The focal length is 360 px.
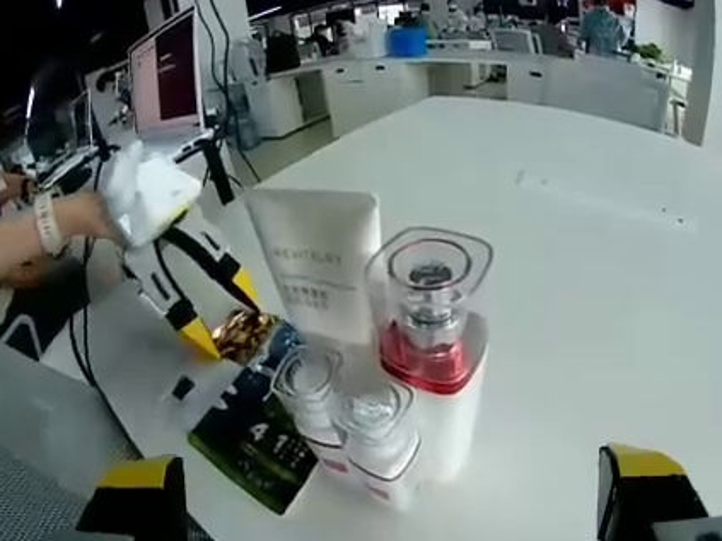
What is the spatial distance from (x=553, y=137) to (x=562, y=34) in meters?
3.653

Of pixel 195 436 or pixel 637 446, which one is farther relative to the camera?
pixel 195 436

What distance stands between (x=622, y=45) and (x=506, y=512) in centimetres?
425.7

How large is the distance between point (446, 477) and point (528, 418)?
7.6 cm

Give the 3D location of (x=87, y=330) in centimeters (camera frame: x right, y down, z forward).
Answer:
(-39.3, 7.4, 40.1)

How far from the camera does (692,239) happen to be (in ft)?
1.097

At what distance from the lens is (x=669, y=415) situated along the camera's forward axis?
0.183 meters

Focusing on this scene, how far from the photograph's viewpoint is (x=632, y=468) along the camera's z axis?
6.5 centimetres

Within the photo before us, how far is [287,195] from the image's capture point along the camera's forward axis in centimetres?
12.9

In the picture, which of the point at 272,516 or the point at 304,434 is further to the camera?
the point at 272,516

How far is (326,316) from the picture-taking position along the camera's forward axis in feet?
0.487

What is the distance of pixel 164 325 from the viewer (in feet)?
1.233

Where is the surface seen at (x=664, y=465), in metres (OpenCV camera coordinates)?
(0.083, 0.052, 0.061)

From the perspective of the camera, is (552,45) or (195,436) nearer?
(195,436)

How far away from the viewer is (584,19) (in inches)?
99.49

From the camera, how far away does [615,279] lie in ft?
1.014

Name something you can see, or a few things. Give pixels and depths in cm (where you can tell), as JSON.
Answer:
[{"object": "white tube", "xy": [318, 261], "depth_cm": 13.5}, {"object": "gold sachet", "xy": [244, 338], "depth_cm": 33.2}, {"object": "red band", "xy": [429, 369]}, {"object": "flat packets", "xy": [248, 444], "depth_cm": 24.1}]

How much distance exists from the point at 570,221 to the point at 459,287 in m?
0.385
